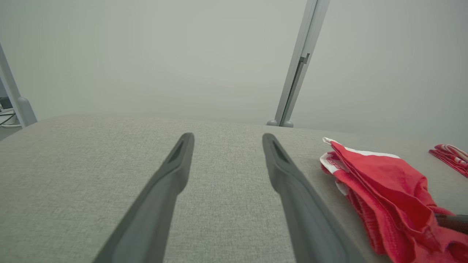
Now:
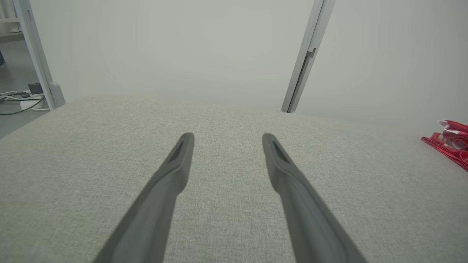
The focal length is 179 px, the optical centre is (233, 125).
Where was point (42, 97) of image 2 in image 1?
[14, 112]
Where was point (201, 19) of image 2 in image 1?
[183, 24]
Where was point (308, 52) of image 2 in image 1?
[301, 57]
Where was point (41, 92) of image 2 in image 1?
[11, 106]
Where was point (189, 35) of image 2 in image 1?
[170, 42]
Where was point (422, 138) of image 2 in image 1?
[429, 151]
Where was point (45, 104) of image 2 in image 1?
[17, 120]
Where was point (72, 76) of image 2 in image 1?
[42, 91]
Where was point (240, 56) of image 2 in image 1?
[228, 64]
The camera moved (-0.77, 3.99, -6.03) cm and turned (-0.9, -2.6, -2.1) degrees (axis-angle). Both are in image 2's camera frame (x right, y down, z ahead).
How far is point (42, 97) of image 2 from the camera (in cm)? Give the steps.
In image 1: (14, 112)
Lens distortion: too large to triangulate
Depth by eye: about 105.8 cm
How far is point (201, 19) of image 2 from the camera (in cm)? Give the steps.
In image 1: (183, 24)
Lens distortion: small
With the camera's turn undone = (183, 24) rotated by (0.9, 2.6, 2.1) degrees = (195, 20)
Shift in x = 195 - 201 = -6 px, too small to triangulate
Depth by eye: about 60.7 cm
